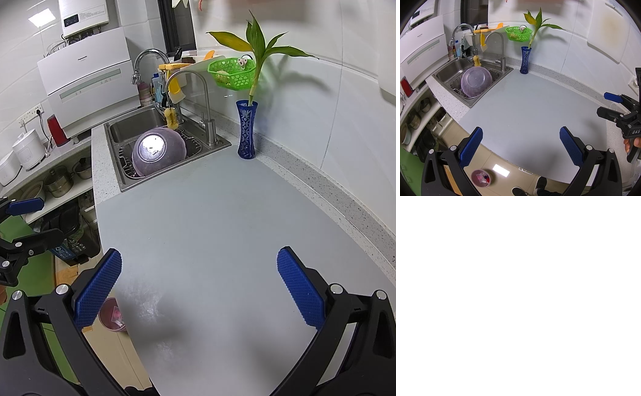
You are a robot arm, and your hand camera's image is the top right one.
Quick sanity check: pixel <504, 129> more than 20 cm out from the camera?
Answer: Yes.
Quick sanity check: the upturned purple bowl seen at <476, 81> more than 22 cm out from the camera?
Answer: Yes.
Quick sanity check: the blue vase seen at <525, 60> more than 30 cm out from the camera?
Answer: Yes.
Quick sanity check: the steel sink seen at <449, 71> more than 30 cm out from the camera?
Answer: Yes.
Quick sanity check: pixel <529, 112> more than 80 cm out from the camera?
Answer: No.
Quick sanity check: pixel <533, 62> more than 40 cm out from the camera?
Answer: Yes.
